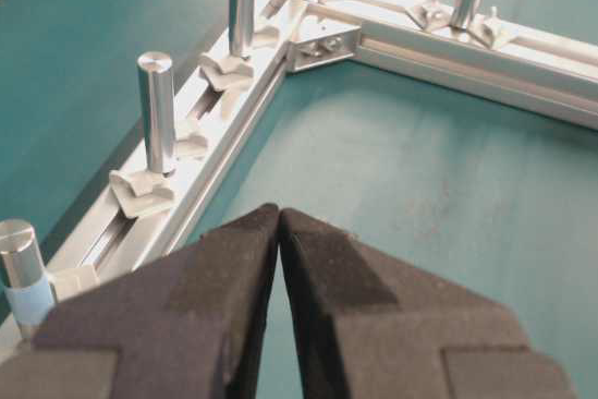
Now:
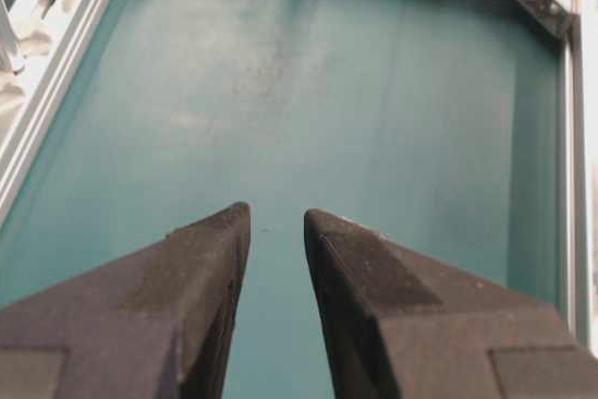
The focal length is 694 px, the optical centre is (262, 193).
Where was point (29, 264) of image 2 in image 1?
hidden
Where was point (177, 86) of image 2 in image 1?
[329, 213]
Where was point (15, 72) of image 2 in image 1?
[165, 174]
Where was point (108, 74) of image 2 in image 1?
[254, 191]
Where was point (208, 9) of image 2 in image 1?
[366, 136]
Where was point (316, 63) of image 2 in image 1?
[486, 207]
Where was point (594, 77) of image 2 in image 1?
out of view
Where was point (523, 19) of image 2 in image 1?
out of view
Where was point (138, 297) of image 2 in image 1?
on the gripper
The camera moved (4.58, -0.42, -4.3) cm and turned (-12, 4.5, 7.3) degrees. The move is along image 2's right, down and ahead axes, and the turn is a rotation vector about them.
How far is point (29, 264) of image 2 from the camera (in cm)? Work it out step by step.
In image 1: hidden, so can't triangulate
Depth ≈ 29.6 cm
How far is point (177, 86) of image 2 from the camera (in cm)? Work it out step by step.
In image 1: (329, 213)
Lens distortion: small
Without the rotation = (329, 213) rotated by (12, -4.5, -7.3) degrees = (268, 61)
Disparity in x = 268 - 177 = 91 px
Pixels from centre = 268 - 262 = 6 px
Depth = (focal length × move right - pixels from centre × move ahead) / disparity = (694 × 4.58 - 6 × (-4.3)) / 91 = (3178.52 - (-25.8)) / 91 = 3204.32 / 91 = 35.2 cm
